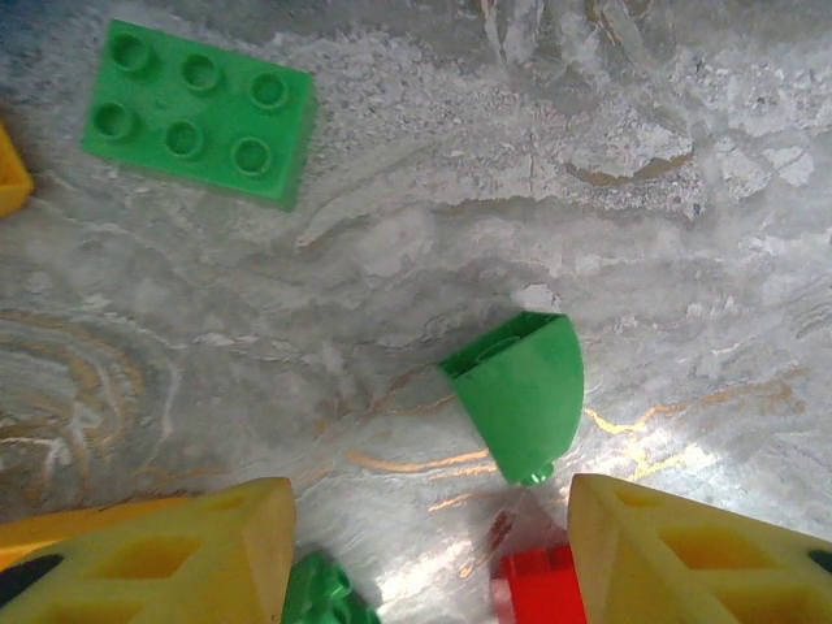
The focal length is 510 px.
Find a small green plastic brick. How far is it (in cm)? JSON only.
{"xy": [183, 107], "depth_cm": 11.9}
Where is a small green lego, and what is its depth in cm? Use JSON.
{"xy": [321, 597], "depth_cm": 12.6}
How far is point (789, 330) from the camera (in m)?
0.157
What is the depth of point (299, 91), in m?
0.122
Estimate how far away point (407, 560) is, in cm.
14.8
